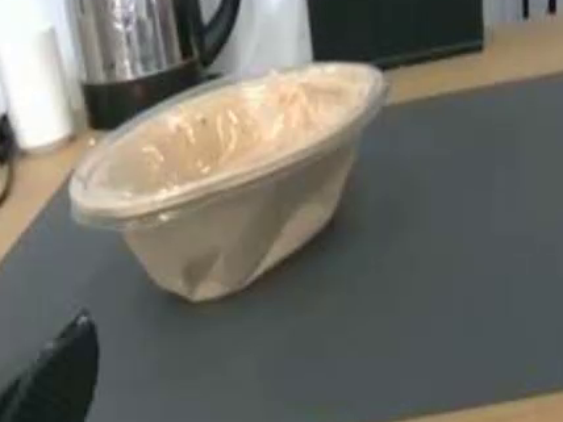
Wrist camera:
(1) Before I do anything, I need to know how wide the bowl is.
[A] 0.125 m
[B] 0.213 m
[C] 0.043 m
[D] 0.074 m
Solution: [A]
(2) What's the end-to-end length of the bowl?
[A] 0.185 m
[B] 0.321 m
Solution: [A]
